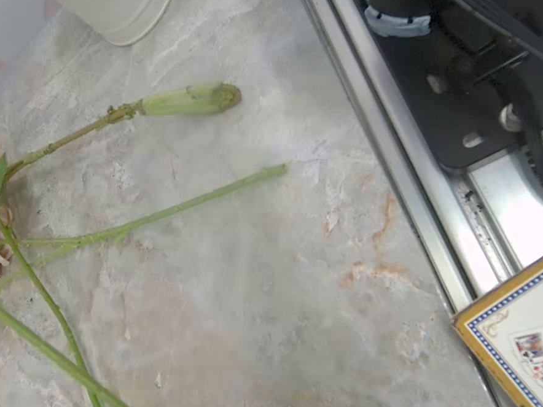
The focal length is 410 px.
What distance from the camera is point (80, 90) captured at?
1.237 ft

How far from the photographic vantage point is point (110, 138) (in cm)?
34.4

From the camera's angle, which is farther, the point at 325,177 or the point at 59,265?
the point at 59,265

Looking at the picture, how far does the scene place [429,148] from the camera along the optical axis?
0.736 feet

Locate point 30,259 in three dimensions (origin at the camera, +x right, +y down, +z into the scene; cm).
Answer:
(-23.1, 5.0, 36.1)

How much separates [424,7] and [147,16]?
21.4 cm

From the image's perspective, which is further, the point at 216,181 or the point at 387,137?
the point at 216,181

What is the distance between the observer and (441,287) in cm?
21.3

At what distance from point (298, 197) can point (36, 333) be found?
0.859ft

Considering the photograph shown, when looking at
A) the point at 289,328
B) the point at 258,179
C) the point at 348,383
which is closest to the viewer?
the point at 348,383

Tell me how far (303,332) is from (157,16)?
263mm

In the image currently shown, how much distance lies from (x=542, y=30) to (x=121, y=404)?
12.29 inches

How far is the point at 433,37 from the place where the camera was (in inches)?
9.24

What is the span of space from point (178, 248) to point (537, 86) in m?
0.21

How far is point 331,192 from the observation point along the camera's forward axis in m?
0.25

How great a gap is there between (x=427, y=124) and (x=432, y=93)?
15mm

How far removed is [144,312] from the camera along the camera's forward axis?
28.6 centimetres

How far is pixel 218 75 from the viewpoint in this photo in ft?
1.00

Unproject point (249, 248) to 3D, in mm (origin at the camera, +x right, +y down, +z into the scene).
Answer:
(-16, 27, 262)

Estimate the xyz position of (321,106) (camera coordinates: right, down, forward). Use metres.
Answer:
(0.027, -0.054, 0.263)

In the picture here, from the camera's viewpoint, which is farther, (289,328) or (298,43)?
(298,43)

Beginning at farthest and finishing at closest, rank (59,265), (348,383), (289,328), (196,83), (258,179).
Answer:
(59,265) > (196,83) > (258,179) > (289,328) > (348,383)

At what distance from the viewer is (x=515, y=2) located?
0.22 metres
